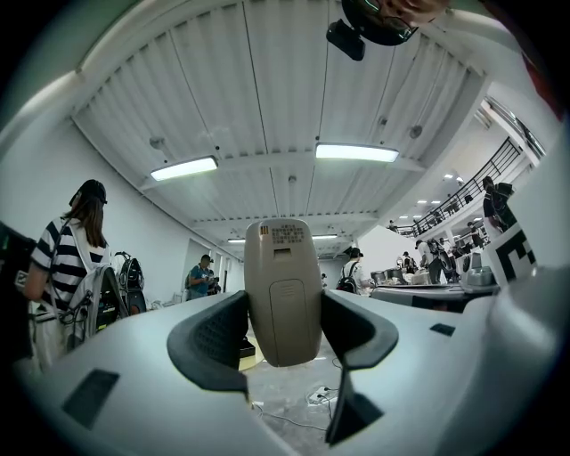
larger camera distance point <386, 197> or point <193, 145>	point <386, 197>
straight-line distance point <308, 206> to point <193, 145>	2.8m
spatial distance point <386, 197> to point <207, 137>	4.2m
